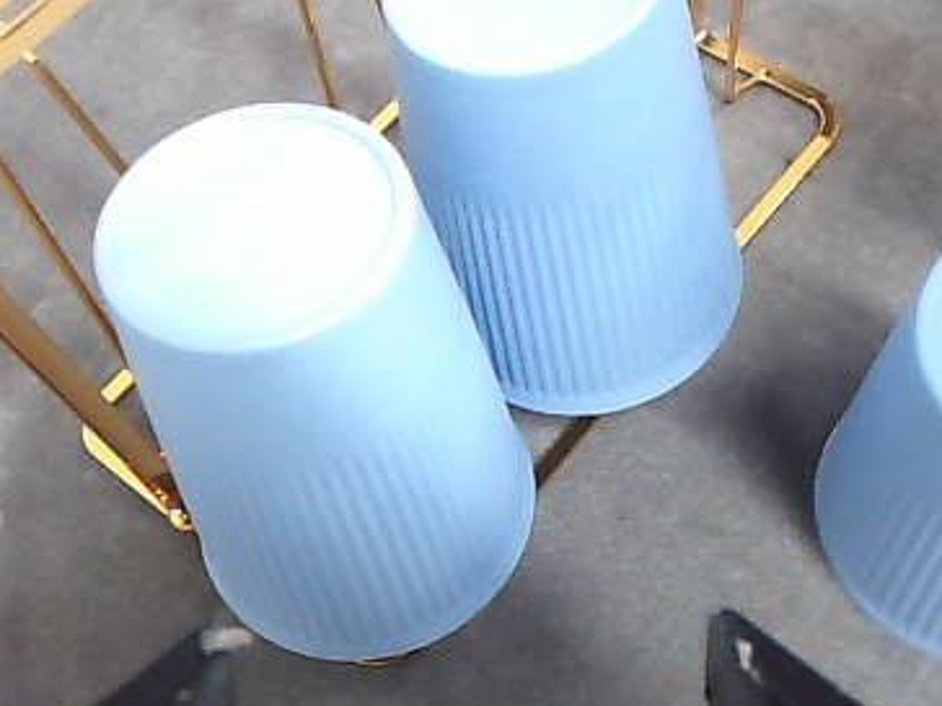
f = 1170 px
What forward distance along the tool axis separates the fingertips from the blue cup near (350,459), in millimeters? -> 89 millimeters from the fingertips.
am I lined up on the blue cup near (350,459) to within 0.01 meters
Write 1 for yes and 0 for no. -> 0
